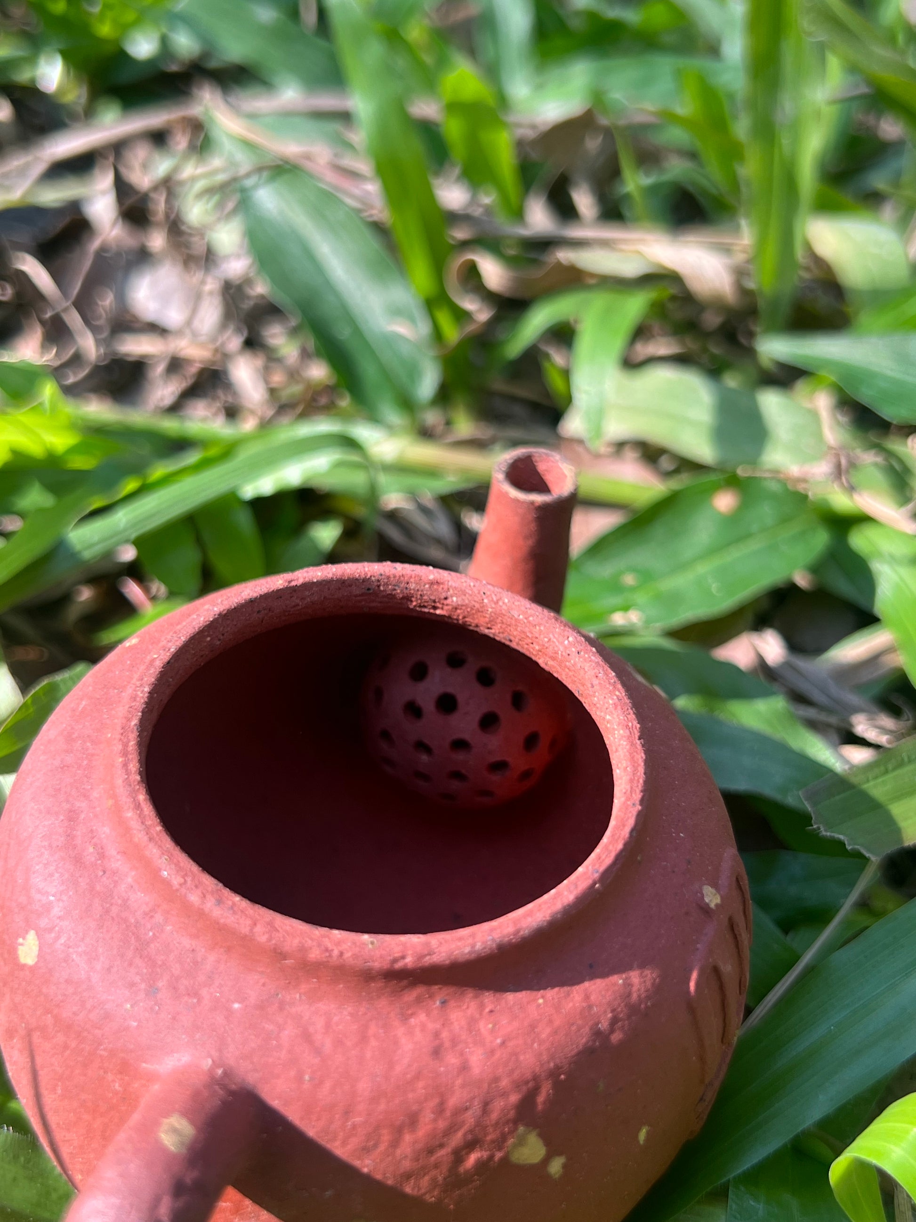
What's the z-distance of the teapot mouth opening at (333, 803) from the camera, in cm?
about 19.0 centimeters
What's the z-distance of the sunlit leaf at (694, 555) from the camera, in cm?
about 21.1 centimeters
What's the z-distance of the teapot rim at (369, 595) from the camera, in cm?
about 16.0 centimeters
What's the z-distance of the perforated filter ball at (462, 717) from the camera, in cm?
about 17.5 centimeters
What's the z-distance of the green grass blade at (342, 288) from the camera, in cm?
about 24.2 centimeters
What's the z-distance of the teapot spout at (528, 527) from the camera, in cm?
about 16.7 centimeters
